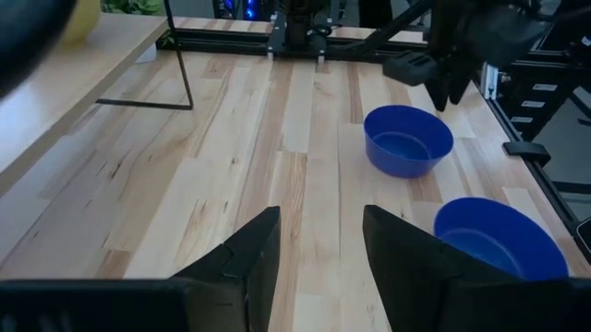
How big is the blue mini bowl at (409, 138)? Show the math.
Real size ~ 12.1 cm
Edges: (366, 141), (452, 141)
Apparent size = 452 - 366 = 86 px
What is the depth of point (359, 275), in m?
0.32
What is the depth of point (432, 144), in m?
0.44
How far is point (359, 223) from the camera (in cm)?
36.2
